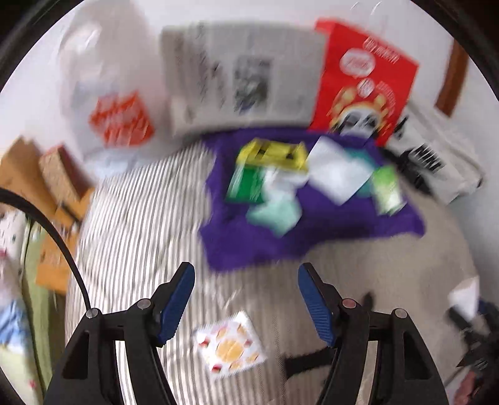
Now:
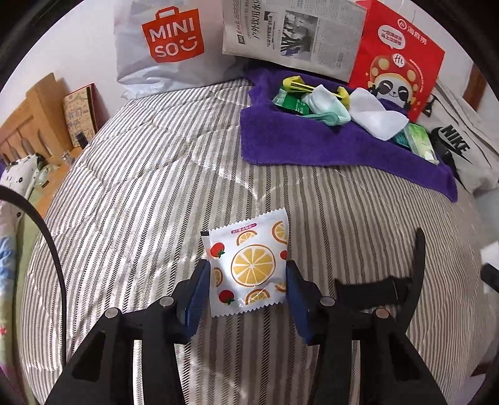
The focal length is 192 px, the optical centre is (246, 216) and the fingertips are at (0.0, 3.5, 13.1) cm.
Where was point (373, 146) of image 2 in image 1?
[330, 221]
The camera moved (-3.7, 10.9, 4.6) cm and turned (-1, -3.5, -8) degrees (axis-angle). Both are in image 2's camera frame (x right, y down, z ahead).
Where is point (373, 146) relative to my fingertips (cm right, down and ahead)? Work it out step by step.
Same point in image 1: (330, 221)
Lens distortion: too large to triangulate
Depth ≈ 17.5 cm
Right of the camera ≈ 14.7 cm
Down from the camera ≈ -8.0 cm
From the fingertips = (right, down, depth) - fingertips = (14.7, -8.0, 17.5) - (0.0, 3.5, 13.1) = (14.7, -11.5, 4.4) cm
Between the fingers? no
